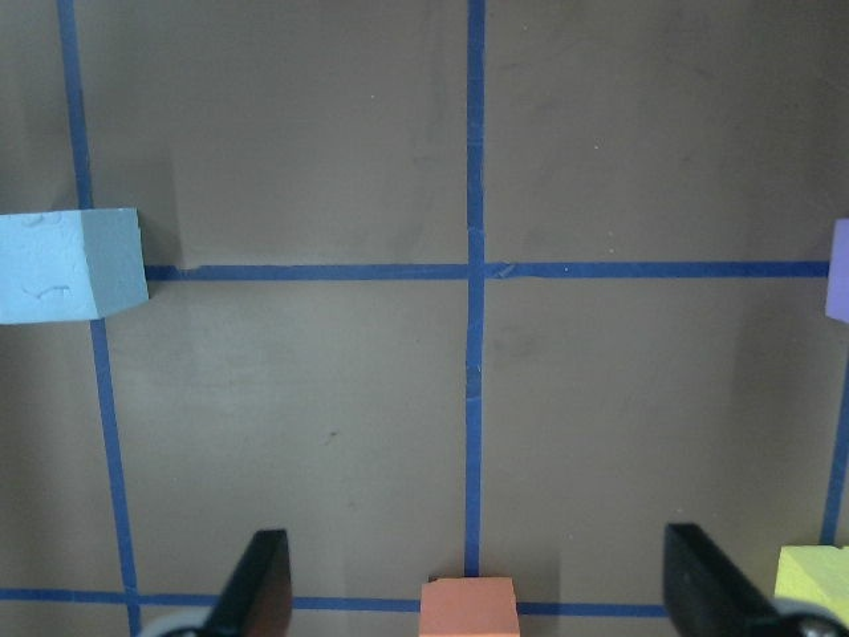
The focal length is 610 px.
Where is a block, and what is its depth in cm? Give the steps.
Location: (72, 266)
Edge pixels: (69, 211), (74, 319)
Span in the image = √((74 − 69)² + (319 − 211)²) = 108 px
Actual span ≈ 5.9 cm
Distance = focal length × actual span ÷ span in the image = 610 × 5.9 ÷ 108 = 33.3 cm
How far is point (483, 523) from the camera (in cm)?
41.8
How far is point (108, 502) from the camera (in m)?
0.43
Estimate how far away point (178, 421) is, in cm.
41.3
